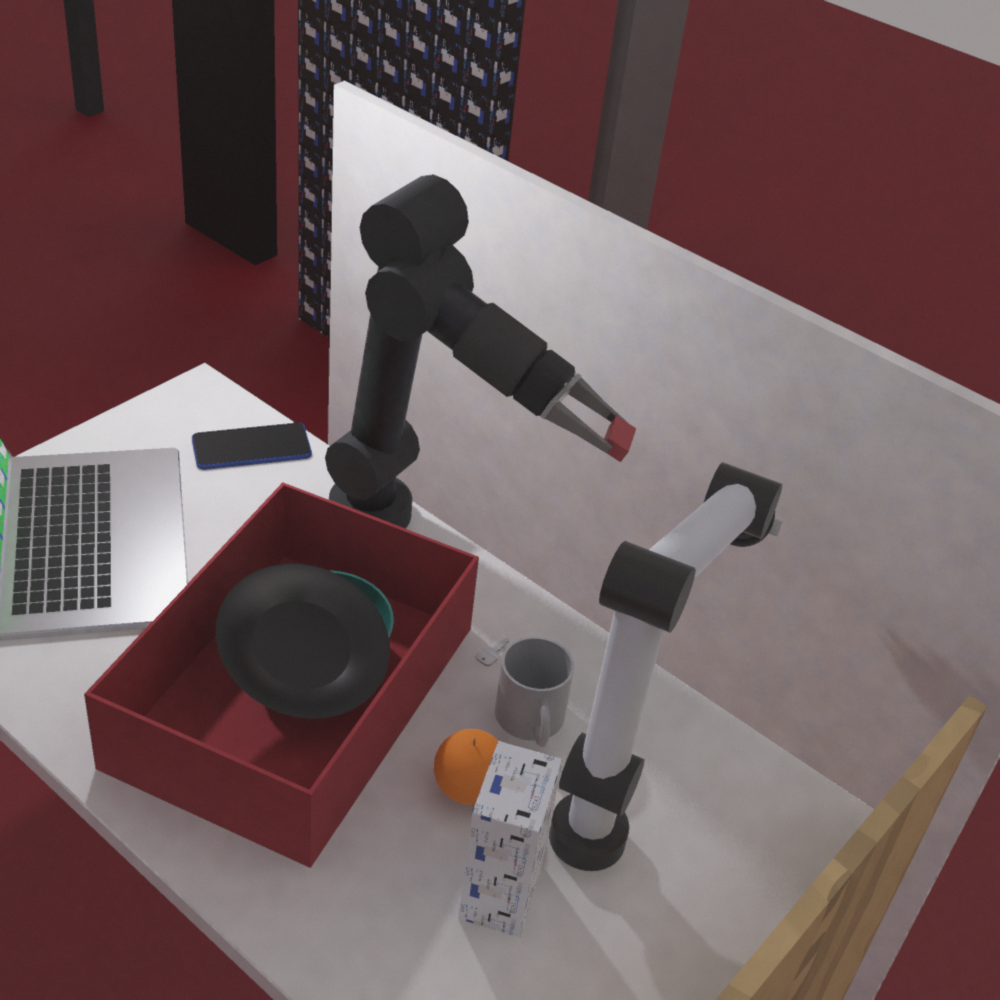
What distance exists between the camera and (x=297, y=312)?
11.888ft

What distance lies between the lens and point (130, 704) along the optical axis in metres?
1.47

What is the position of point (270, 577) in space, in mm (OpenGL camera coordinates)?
(-254, -86, -1534)

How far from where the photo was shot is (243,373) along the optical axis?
3400 mm

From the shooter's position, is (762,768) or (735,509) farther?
(762,768)

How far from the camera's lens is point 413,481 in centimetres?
226.5

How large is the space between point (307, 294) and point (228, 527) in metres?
1.85

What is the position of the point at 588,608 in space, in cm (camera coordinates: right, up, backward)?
(13.5, -16.6, -211.4)

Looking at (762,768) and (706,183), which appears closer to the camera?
(762,768)

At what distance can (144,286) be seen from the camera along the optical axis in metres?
3.65

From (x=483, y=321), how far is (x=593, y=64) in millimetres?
3819

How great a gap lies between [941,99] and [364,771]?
172.51 inches

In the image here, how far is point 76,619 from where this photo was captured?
1600mm

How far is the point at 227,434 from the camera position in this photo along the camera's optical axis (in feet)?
6.19

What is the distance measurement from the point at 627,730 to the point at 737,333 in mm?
588

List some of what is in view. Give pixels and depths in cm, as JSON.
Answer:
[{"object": "box", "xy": [508, 838], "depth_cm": 126.1}, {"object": "plate", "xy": [302, 641], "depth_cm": 151.2}]

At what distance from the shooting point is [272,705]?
4.728 feet

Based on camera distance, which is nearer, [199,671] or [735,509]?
[735,509]
